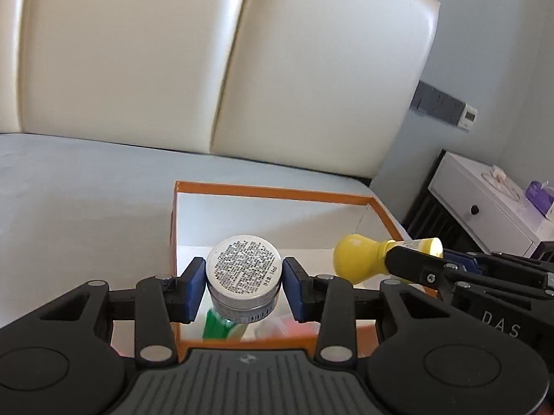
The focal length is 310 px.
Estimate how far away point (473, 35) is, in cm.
63.5
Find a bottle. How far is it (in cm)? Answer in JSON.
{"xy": [359, 258], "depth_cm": 19.7}
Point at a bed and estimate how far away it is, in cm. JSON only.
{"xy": [19, 204], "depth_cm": 39.8}
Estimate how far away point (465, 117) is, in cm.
79.3
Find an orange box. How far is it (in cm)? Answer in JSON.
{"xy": [274, 193], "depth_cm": 39.0}
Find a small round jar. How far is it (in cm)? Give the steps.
Location: (244, 278)
Endpoints: (206, 278), (280, 281)
Size in pixels = sqrt((280 - 206)^2 + (281 - 278)^2) = 74 px
Actual size: about 3.3 cm
Depth = focal length * actual size / size in pixels = 310 * 3.3 / 74 = 13.8 cm
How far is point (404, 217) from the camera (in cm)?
99.5
